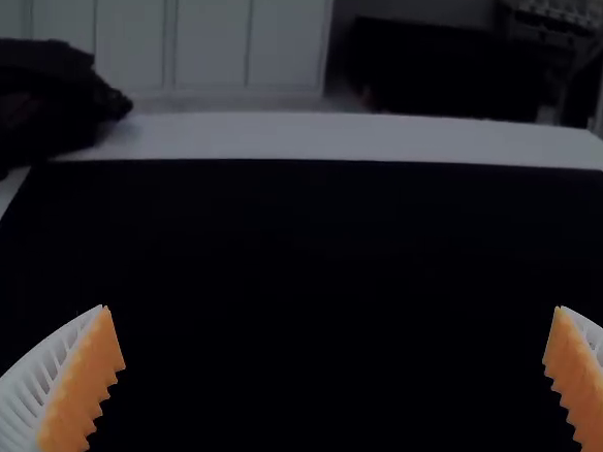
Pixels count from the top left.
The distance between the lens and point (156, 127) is 0.97 m.
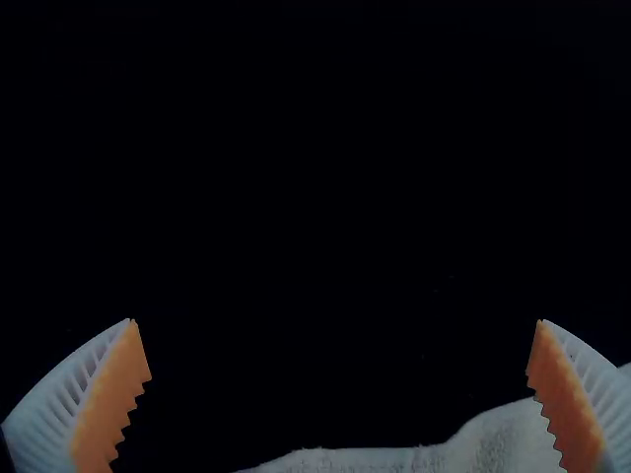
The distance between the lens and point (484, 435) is 0.20 m.
